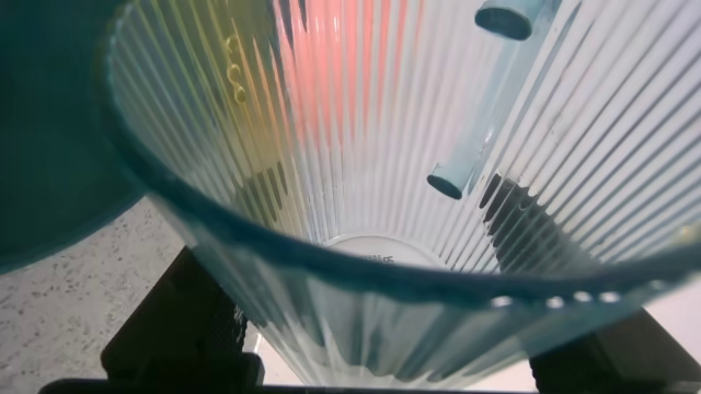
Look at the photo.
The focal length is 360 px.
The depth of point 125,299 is 25.3 centimetres.
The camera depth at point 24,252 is 8.7 centimetres.
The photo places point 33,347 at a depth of 19.9 centimetres.
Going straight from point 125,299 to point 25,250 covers 19.3 centimetres.
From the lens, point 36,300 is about 18.8 centimetres away.
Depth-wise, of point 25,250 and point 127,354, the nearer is point 127,354.
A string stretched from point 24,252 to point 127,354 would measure 4.9 centimetres.
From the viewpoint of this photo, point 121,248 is 22.9 centimetres away.
